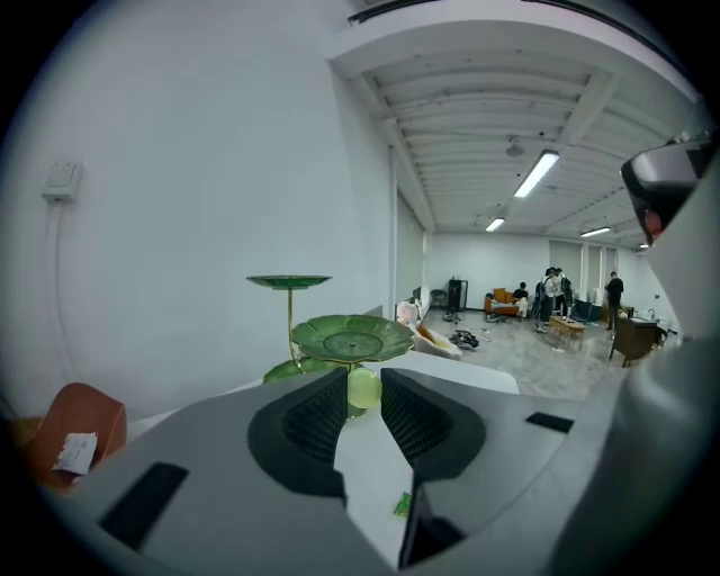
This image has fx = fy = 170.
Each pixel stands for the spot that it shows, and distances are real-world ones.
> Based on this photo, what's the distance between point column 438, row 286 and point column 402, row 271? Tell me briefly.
Estimated: 10.2 feet.
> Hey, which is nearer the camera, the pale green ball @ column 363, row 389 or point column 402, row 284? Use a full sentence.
The pale green ball @ column 363, row 389 is the nearer one.
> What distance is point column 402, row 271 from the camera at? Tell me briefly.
It's 9.0 feet away.
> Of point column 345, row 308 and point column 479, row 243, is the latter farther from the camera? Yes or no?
Yes.
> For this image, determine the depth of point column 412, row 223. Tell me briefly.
About 10.9 feet from the camera.
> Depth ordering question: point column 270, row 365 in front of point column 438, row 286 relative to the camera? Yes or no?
Yes.
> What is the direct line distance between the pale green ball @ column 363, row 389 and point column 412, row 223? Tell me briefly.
It comes to 11.9 feet.
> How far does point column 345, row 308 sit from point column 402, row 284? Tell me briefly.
I'd say 6.4 feet.
